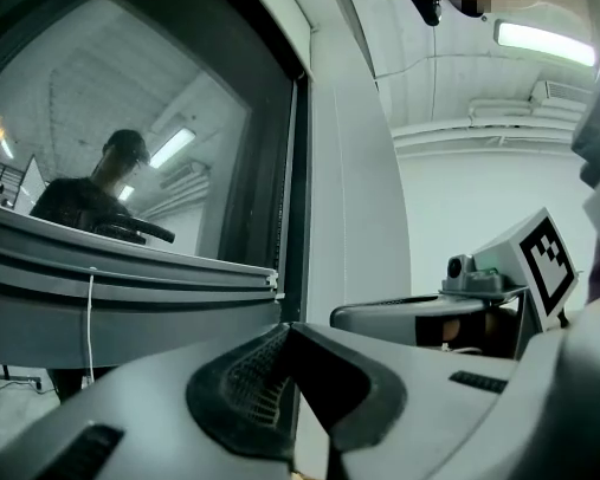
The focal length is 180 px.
> Report the depth value at the point at (206, 222). Tell me briefly.
The depth of the point at (206, 222) is 10 inches.
> Report the depth value at the point at (160, 195). Tell me briefly.
The depth of the point at (160, 195) is 8 inches.
> Report the depth value at the point at (139, 147). Tell me briefly.
The depth of the point at (139, 147) is 7 inches.
